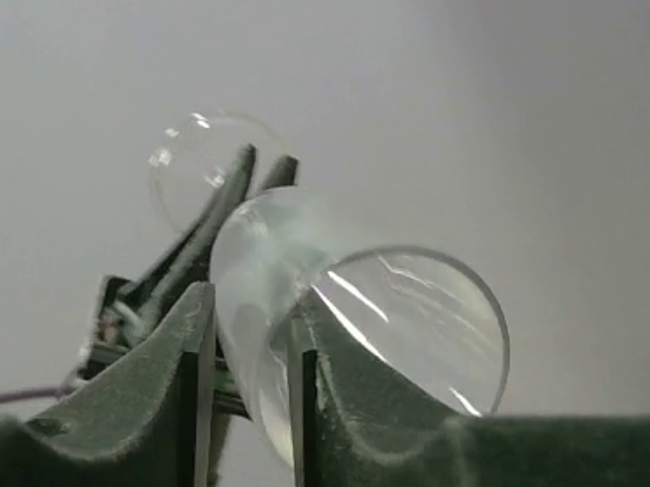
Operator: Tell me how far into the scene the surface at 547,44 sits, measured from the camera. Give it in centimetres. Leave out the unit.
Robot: 71.7
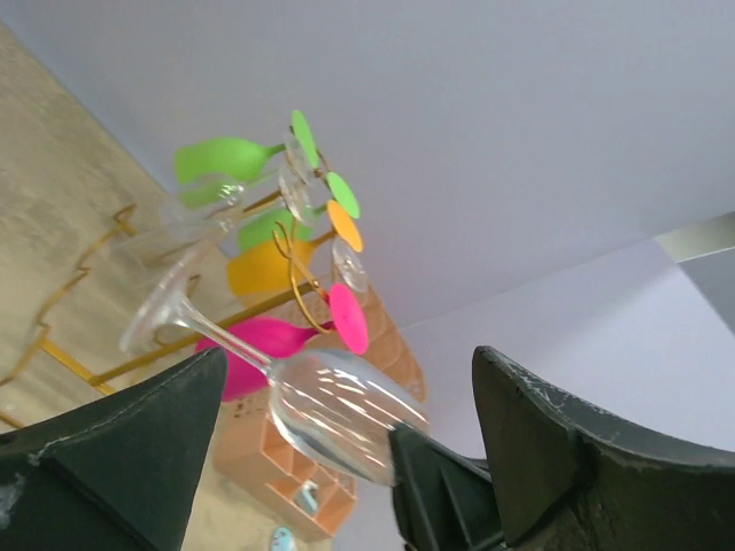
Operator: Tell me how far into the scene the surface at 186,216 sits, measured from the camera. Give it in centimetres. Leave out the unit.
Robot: 53.3
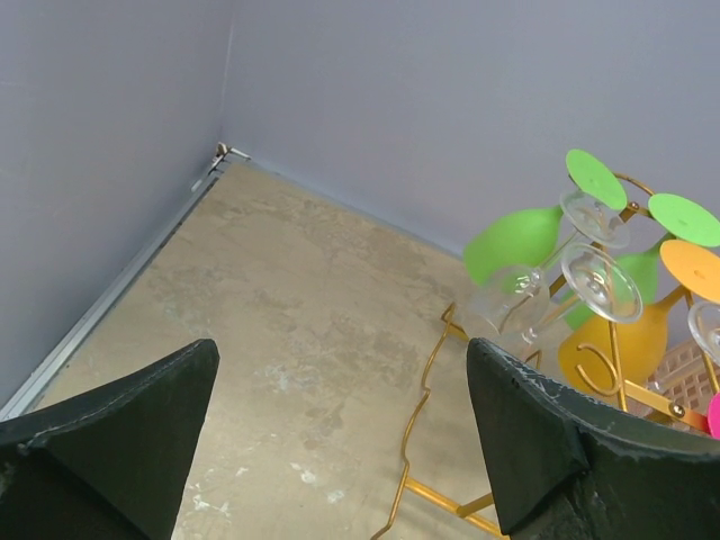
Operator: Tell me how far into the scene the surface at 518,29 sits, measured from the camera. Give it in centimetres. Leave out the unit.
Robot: 56.0
